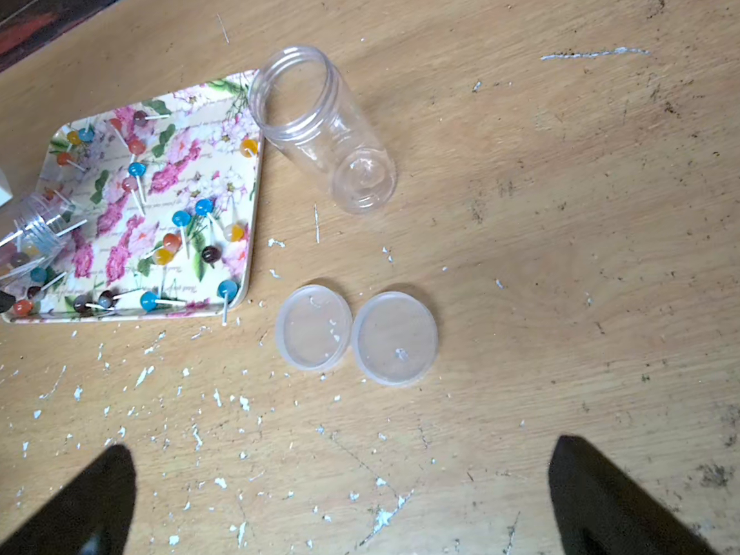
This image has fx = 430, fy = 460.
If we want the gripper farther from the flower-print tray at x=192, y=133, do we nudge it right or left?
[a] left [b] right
b
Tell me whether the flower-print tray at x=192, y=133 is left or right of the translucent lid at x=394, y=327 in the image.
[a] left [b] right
a
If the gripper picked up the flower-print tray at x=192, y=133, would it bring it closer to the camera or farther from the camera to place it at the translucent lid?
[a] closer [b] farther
a
